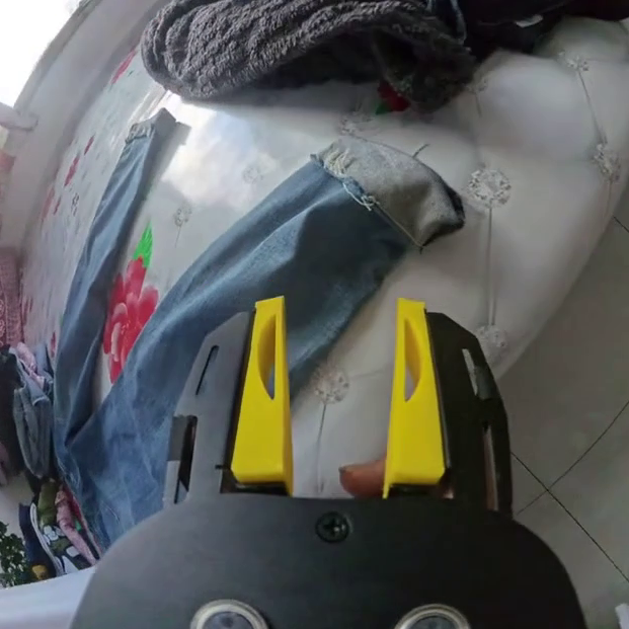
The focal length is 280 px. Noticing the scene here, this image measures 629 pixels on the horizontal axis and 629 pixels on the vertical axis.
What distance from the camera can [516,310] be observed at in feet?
0.594

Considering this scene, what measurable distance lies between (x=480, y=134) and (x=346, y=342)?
0.733ft

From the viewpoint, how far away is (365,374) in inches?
8.98

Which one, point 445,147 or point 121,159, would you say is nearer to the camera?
point 445,147

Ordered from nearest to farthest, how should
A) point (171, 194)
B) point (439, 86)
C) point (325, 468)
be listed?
point (439, 86)
point (325, 468)
point (171, 194)

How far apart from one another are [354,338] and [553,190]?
0.686 ft

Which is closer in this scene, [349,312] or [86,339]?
[349,312]

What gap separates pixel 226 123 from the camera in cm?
36.9

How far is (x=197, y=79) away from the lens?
33.9 centimetres

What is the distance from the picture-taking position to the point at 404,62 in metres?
0.164

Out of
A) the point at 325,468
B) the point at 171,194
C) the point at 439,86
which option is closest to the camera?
the point at 439,86

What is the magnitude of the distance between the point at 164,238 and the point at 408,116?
1.229 feet

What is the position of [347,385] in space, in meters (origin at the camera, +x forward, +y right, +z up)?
(0.234, 0.028, -0.059)

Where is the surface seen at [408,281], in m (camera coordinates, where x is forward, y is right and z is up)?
(0.219, 0.075, 0.027)

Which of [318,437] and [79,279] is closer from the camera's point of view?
[318,437]

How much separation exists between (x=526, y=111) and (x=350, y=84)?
0.647ft

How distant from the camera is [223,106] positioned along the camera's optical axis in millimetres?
382

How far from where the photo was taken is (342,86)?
10.81 inches

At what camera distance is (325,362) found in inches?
9.62

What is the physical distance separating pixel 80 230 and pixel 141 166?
0.406 m

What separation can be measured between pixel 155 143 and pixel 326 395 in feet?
1.857

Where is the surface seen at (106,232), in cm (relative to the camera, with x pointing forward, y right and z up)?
(50.9, -45.0, 17.4)

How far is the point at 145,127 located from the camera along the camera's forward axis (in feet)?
1.616
